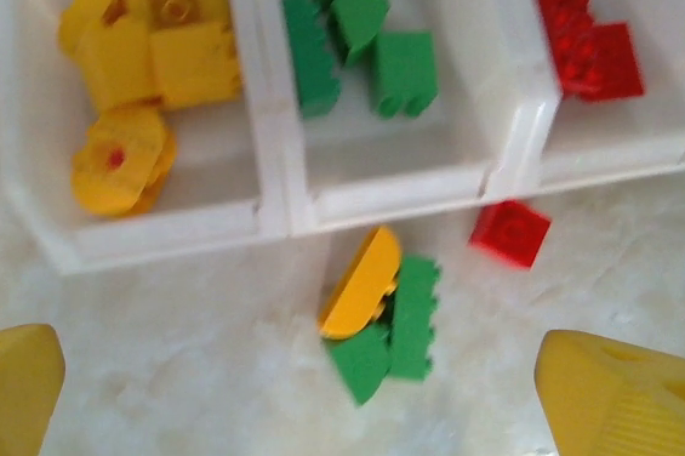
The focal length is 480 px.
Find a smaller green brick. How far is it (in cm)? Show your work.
Pixel: (404, 80)
Edges: (404, 33), (404, 112)
Span in pixels = 112 - 33 = 79 px
True span ≈ 4.5 cm
Depth = focal length × true span / span in pixels = 480 × 4.5 / 79 = 27.3 cm
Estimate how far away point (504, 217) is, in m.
0.267
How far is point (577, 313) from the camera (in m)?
0.282
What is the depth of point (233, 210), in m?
0.238
